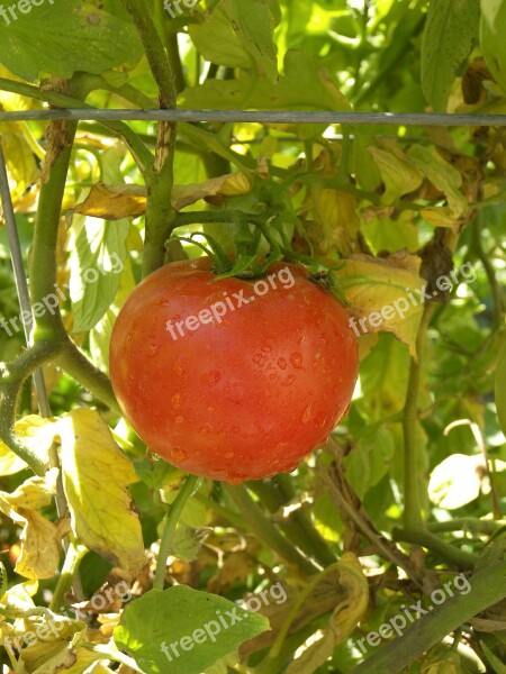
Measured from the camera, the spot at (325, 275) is 47 centimeters away.
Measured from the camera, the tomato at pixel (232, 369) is 44 centimeters away.
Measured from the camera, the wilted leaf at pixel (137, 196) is 47 centimeters away.
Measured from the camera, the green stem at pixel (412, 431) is 56 centimeters away.
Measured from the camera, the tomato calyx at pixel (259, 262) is 46 centimeters away.
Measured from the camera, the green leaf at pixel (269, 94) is 54 centimeters away.
